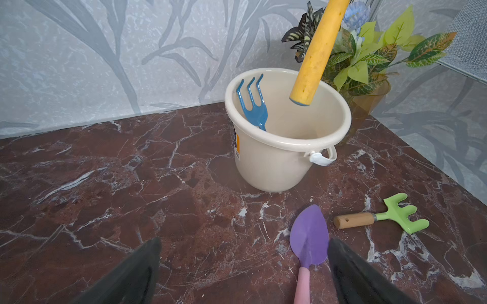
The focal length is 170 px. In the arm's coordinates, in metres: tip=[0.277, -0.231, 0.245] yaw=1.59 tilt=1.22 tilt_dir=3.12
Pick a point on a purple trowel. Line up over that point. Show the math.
Purple trowel: pixel (308, 237)
Spot straight below the gripper: (227, 294)
Error right in the image: about 0.152 m
Error up in the image: about 0.081 m
Image right, in the arm's axes = (cos(yaw), sin(yaw)) = (cos(1.59), sin(1.59)) = (-0.019, 1.000)
Image up, in the arm's axes = (-sin(yaw), cos(yaw)) = (-1.000, -0.019)
Move = error right * image right + error up * image up = 0.152 * (-0.019, 1.000) + 0.081 * (-1.000, -0.019) = (-0.084, 0.150) m
Goal = tip + move = (0.277, -0.231) + (-0.084, 0.150) = (0.193, -0.081) m
Length of the move = sqrt((-0.084)^2 + 0.150^2) = 0.172 m
Lined up already (within 0.02 m)? 0.172 >= 0.02, so no
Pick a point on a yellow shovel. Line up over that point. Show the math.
Yellow shovel: pixel (316, 52)
Spot straight below the gripper: (227, 294)
Error right in the image: about 0.076 m
Error up in the image: about 0.171 m
Image right, in the arm's axes = (cos(yaw), sin(yaw)) = (cos(1.59), sin(1.59)) = (-0.019, 1.000)
Image up, in the arm's axes = (-sin(yaw), cos(yaw)) = (-1.000, -0.019)
Move = error right * image right + error up * image up = 0.076 * (-0.019, 1.000) + 0.171 * (-1.000, -0.019) = (-0.172, 0.073) m
Goal = tip + move = (0.277, -0.231) + (-0.172, 0.073) = (0.105, -0.158) m
Length of the move = sqrt((-0.172)^2 + 0.073^2) = 0.187 m
Lined up already (within 0.02 m)? 0.187 >= 0.02, so no
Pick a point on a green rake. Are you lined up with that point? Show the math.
Green rake: pixel (382, 217)
Spot straight below the gripper: (227, 294)
Error right in the image: about 0.316 m
Error up in the image: about 0.118 m
Image right, in the arm's axes = (cos(yaw), sin(yaw)) = (cos(1.59), sin(1.59)) = (-0.019, 1.000)
Image up, in the arm's axes = (-sin(yaw), cos(yaw)) = (-1.000, -0.019)
Move = error right * image right + error up * image up = 0.316 * (-0.019, 1.000) + 0.118 * (-1.000, -0.019) = (-0.124, 0.314) m
Goal = tip + move = (0.277, -0.231) + (-0.124, 0.314) = (0.153, 0.083) m
Length of the move = sqrt((-0.124)^2 + 0.314^2) = 0.338 m
Lined up (within 0.02 m)? 0.338 >= 0.02, so no
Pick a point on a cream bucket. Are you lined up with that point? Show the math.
Cream bucket: pixel (269, 162)
Spot straight below the gripper: (227, 294)
Error right in the image: about 0.058 m
Error up in the image: about 0.155 m
Image right, in the arm's axes = (cos(yaw), sin(yaw)) = (cos(1.59), sin(1.59)) = (-0.019, 1.000)
Image up, in the arm's axes = (-sin(yaw), cos(yaw)) = (-1.000, -0.019)
Move = error right * image right + error up * image up = 0.058 * (-0.019, 1.000) + 0.155 * (-1.000, -0.019) = (-0.156, 0.055) m
Goal = tip + move = (0.277, -0.231) + (-0.156, 0.055) = (0.121, -0.176) m
Length of the move = sqrt((-0.156)^2 + 0.055^2) = 0.165 m
Lined up (within 0.02 m)? 0.165 >= 0.02, so no
